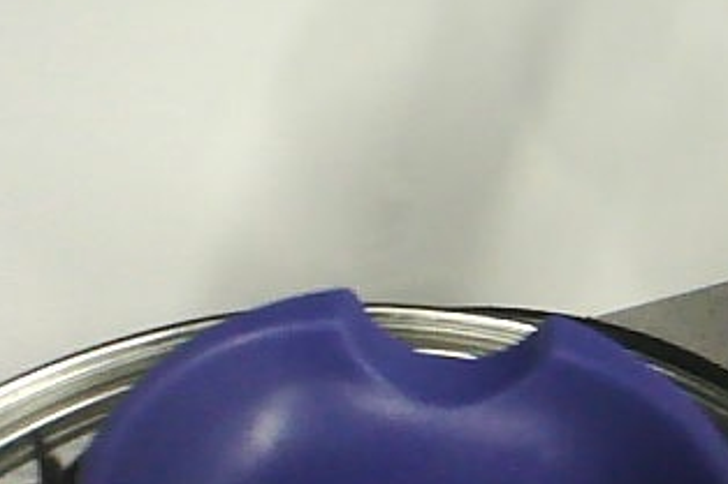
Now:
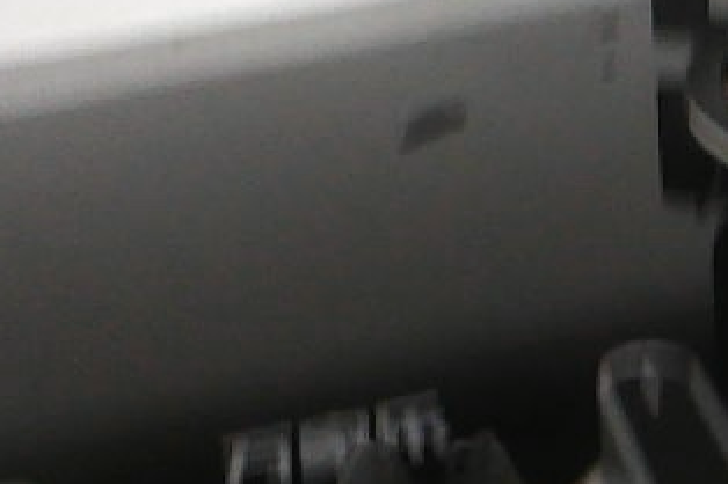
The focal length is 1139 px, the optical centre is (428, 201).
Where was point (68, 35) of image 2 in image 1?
out of view
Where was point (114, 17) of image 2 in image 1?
out of view
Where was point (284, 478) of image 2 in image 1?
out of view
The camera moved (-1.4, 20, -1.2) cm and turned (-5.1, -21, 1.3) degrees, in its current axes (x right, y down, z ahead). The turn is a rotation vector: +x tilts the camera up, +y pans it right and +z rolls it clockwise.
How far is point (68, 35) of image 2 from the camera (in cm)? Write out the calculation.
Match in image 1: out of view, so can't triangulate
Estimated depth ≈ 54.4 cm
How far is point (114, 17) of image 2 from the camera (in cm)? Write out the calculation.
Match in image 1: out of view, so can't triangulate
Estimated depth ≈ 54.7 cm
